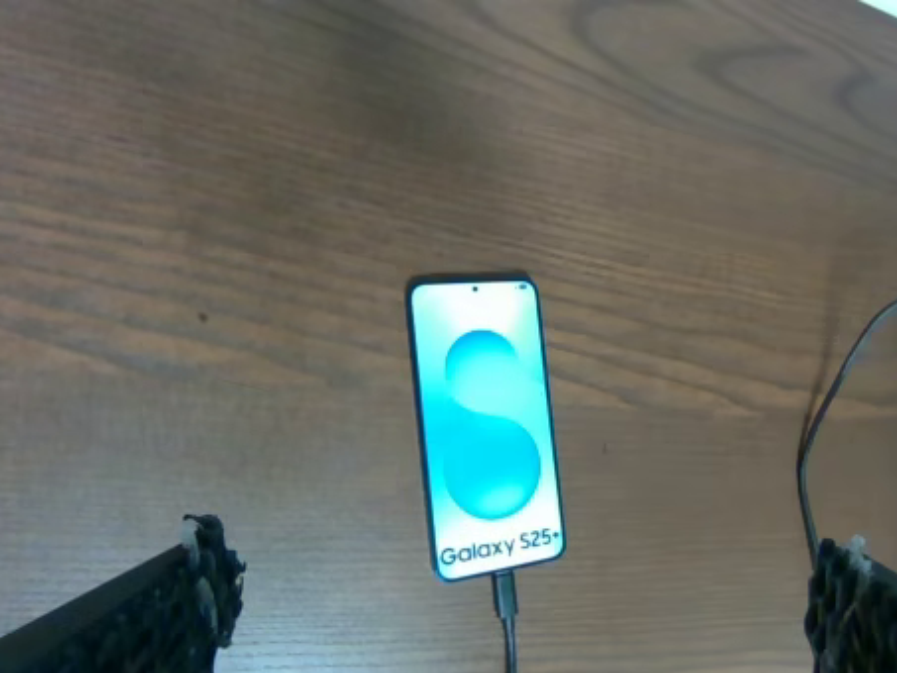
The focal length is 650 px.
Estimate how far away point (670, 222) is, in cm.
42.2
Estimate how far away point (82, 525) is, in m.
0.28
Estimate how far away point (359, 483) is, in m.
0.33
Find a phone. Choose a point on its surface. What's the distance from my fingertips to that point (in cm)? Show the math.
Where the fingertips would meet: pixel (521, 585), depth ~ 9.5 cm
Phone: pixel (476, 339), depth ~ 34.7 cm
Ahead = object depth - fingertip depth = 34.7 - 9.5 = 25.2 cm
Right of the fingertips ~ -2.7 cm
Down from the fingertips ~ -4.3 cm
Straight-line distance = sqrt(ahead**2 + right**2 + down**2) = sqrt(25.2**2 + (-2.7)**2 + (-4.3)**2) = 25.7 cm
